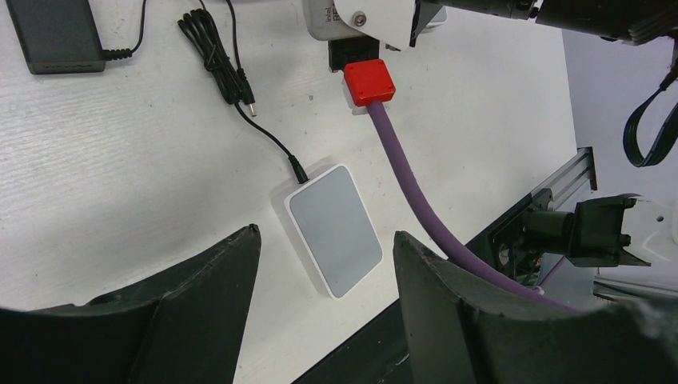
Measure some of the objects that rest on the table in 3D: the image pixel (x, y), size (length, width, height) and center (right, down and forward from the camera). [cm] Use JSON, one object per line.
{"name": "white rectangular box", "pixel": [326, 219], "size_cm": [9.8, 6.6, 2.1], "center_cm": [-0.7, 3.3, 30.1]}

